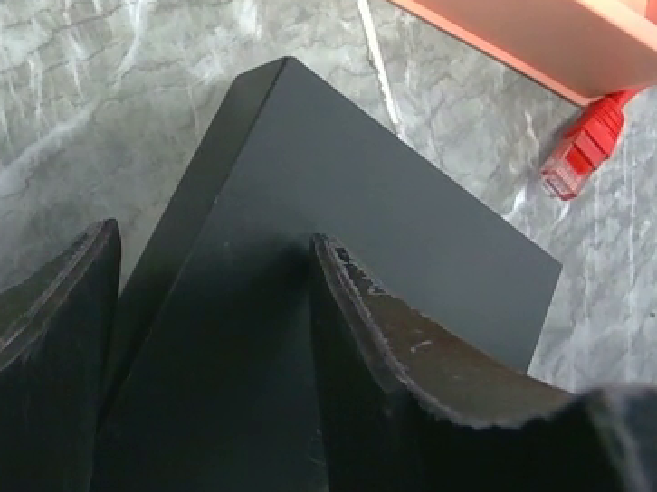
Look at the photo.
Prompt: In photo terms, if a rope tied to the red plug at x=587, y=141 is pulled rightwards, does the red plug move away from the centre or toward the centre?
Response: away from the centre

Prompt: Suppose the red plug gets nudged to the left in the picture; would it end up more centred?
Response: yes

